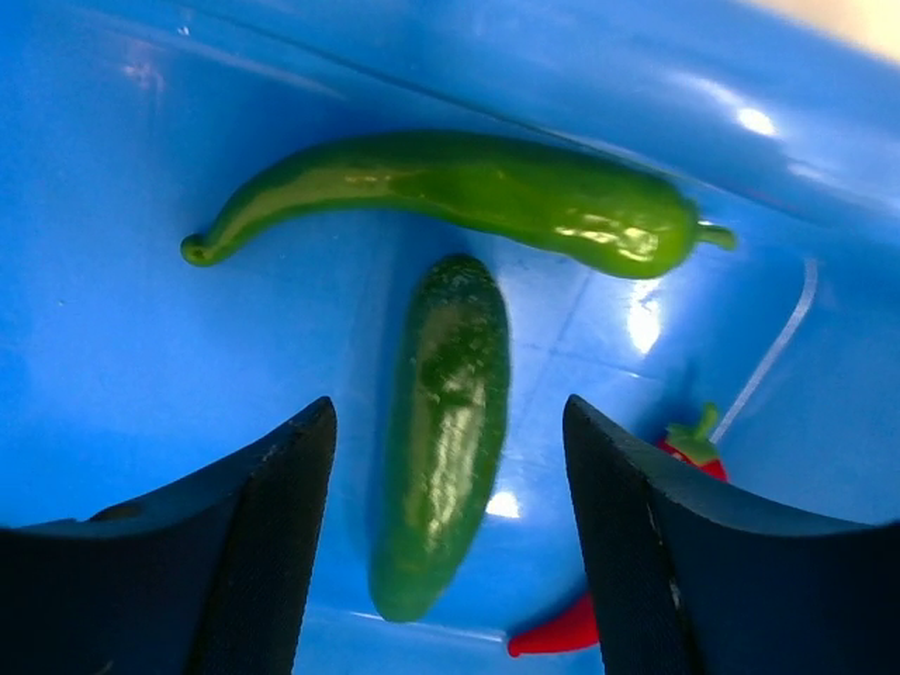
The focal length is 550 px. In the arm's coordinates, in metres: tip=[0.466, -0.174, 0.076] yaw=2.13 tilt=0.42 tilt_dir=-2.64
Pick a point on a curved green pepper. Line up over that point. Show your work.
Curved green pepper: at (464, 190)
Spot straight below the gripper: (442, 353)
Offset right in the image ≈ 0.008 m
Offset up in the image ≈ 0.048 m
Image right, in the arm's axes = (cos(yaw), sin(yaw)) = (cos(2.13), sin(2.13)) = (-0.531, 0.848)
Image up, in the arm's axes = (-sin(yaw), cos(yaw)) = (-0.848, -0.531)
Move = offset right · image right + offset up · image up = 0.008 · (-0.531, 0.848) + 0.048 · (-0.848, -0.531) = (-0.045, -0.019) m
New position = tip + move = (0.466, -0.174) + (-0.045, -0.019) = (0.421, -0.193) m
Distance to move = √((-0.045)² + (-0.019)²) = 0.049 m
Already lined up (within 0.02 m)? 0.049 ≥ 0.02, so no
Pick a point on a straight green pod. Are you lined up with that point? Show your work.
Straight green pod: at (443, 423)
Spot straight below the gripper: (442, 353)
Offset right in the image ≈ 0.000 m
Offset up in the image ≈ -0.024 m
Image right, in the arm's axes = (cos(yaw), sin(yaw)) = (cos(2.13), sin(2.13)) = (-0.531, 0.848)
Image up, in the arm's axes = (-sin(yaw), cos(yaw)) = (-0.848, -0.531)
Move = offset right · image right + offset up · image up = 0.000 · (-0.531, 0.848) + (-0.024) · (-0.848, -0.531) = (0.020, 0.013) m
New position = tip + move = (0.466, -0.174) + (0.020, 0.013) = (0.486, -0.161) m
Distance to move = √(0.020² + 0.013²) = 0.024 m
Lined up (within 0.02 m)? 0.024 ≥ 0.02, so no
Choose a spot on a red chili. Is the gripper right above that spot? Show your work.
Red chili: at (563, 634)
Spot straight below the gripper: (442, 353)
Offset right in the image ≈ 0.059 m
Offset up in the image ≈ -0.181 m
Image right, in the arm's axes = (cos(yaw), sin(yaw)) = (cos(2.13), sin(2.13)) = (-0.531, 0.848)
Image up, in the arm's axes = (-sin(yaw), cos(yaw)) = (-0.848, -0.531)
Move = offset right · image right + offset up · image up = 0.059 · (-0.531, 0.848) + (-0.181) · (-0.848, -0.531) = (0.122, 0.146) m
New position = tip + move = (0.466, -0.174) + (0.122, 0.146) = (0.588, -0.028) m
Distance to move = √(0.122² + 0.146²) = 0.190 m
Lined up (within 0.02 m)? 0.190 ≥ 0.02, so no
